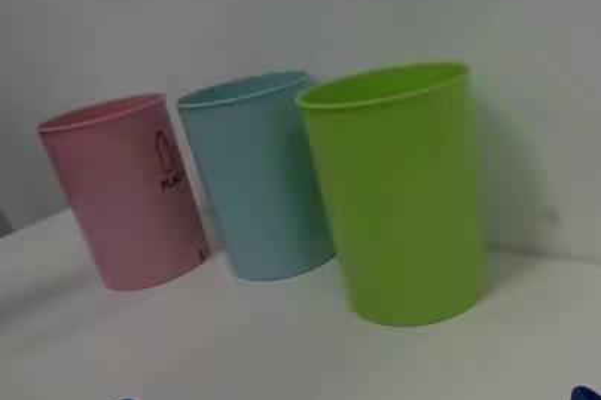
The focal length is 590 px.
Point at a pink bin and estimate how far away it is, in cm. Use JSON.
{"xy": [127, 183], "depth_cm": 66.8}
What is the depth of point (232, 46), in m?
0.745
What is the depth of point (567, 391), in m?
0.425
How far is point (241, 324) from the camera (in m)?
0.602
